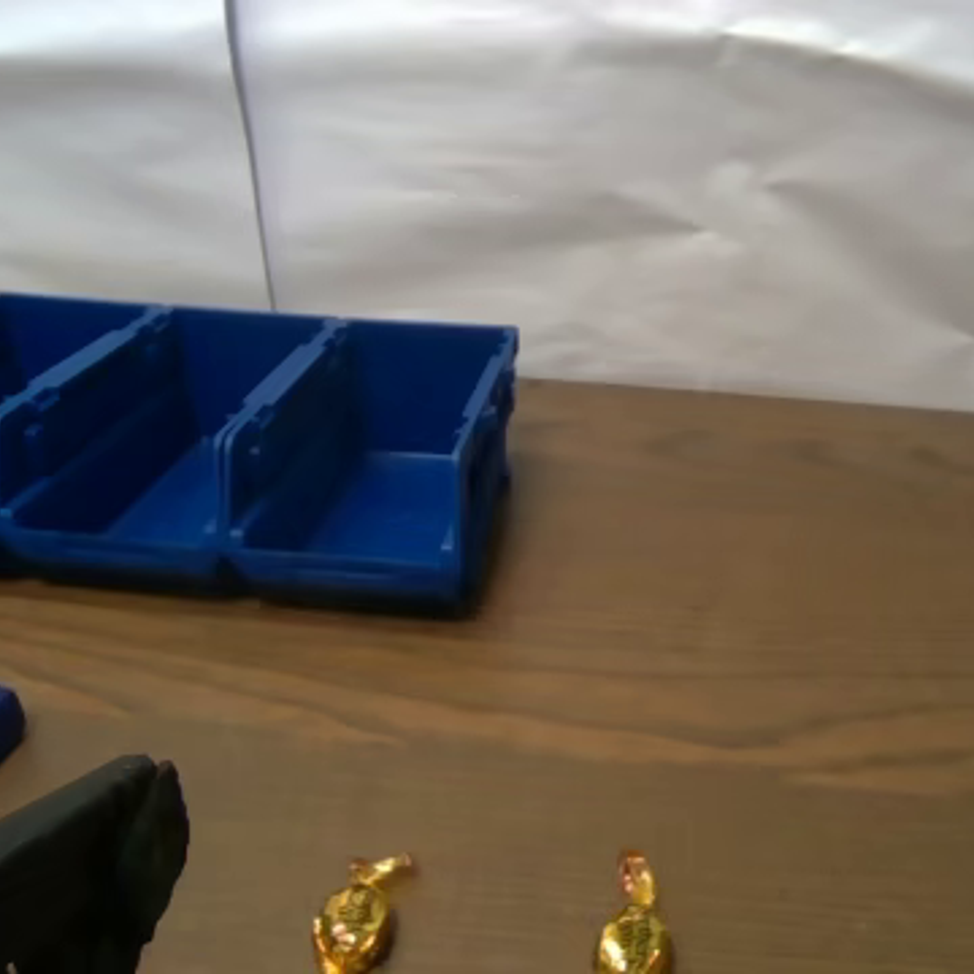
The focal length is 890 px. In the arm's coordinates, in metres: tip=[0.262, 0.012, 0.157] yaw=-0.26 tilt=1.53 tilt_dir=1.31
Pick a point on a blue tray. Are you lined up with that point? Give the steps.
Blue tray: at (147, 464)
Where the gripper would land, going straight down: below the image
Error right in the image ≈ -0.239 m
Error up in the image ≈ 0.329 m
Image right, in the arm's axes = (cos(yaw), sin(yaw)) = (cos(-0.26), sin(-0.26)) = (0.966, -0.257)
Image up, in the arm's axes = (-sin(yaw), cos(yaw)) = (0.257, 0.966)
Move = error right × image right + error up × image up = -0.239 × (0.966, -0.257) + 0.329 × (0.257, 0.966) = (-0.146, 0.379) m
Goal = tip + move = (0.262, 0.012) + (-0.146, 0.379) = (0.116, 0.391) m
Length of the move = √((-0.146)² + 0.379²) = 0.406 m
Lined up (within 0.02 m)? 0.406 ≥ 0.02, so no
